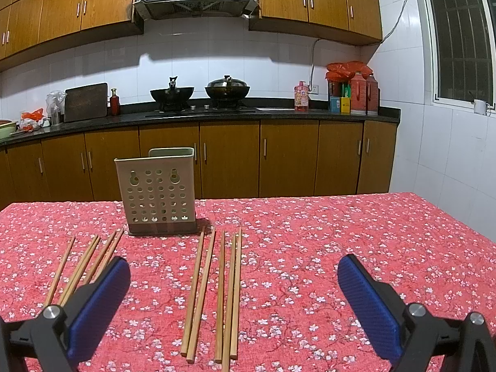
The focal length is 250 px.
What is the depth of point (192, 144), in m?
1.514
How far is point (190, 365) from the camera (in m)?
0.196
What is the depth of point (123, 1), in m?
1.267
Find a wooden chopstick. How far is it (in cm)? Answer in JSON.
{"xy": [200, 244], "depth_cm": 39.9}
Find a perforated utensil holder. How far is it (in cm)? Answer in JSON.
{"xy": [158, 192], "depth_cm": 40.6}
